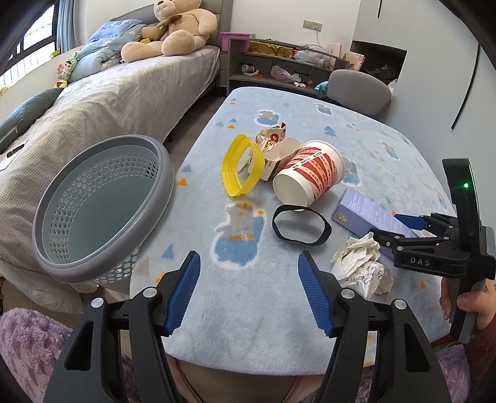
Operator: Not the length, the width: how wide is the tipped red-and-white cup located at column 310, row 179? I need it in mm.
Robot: 61 millimeters
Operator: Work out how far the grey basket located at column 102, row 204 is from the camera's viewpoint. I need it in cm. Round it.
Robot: 33 centimeters
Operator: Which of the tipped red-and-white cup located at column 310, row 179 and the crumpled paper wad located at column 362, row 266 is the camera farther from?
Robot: the tipped red-and-white cup
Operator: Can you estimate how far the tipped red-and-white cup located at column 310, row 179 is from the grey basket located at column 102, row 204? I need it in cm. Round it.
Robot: 41 centimeters
